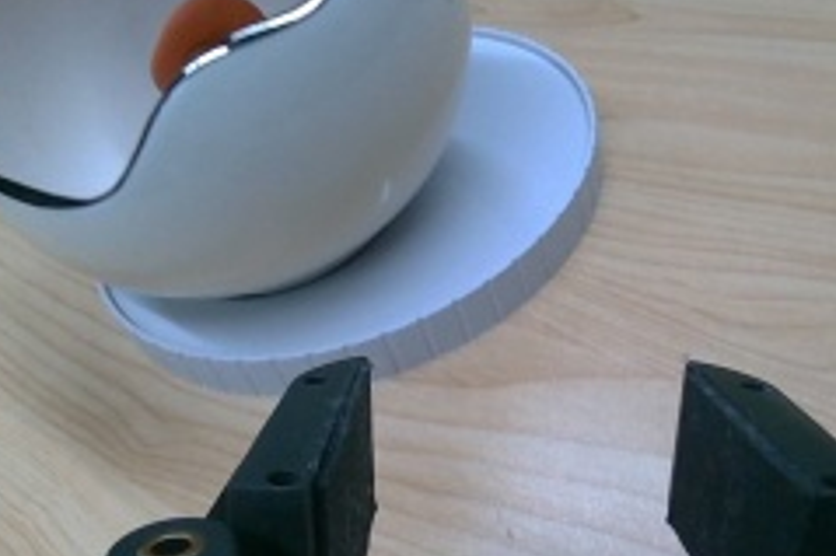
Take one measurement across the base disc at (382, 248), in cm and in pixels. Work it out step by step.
Real span ≈ 14.4 cm
Edge pixels: (194, 377), (593, 104)
Span in pixels = √((593 - 194)² + (377 - 104)²) = 483 px
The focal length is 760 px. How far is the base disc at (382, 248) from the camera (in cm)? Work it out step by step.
Distance from the camera = focal length × real span / span in pixels = 760 × 14.4 / 483 = 22.7 cm
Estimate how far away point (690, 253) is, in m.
0.208
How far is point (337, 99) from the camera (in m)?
0.154
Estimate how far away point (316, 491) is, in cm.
7.5
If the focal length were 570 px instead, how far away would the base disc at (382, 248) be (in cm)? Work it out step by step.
Distance from the camera = focal length × real span / span in pixels = 570 × 14.4 / 483 = 17.0 cm
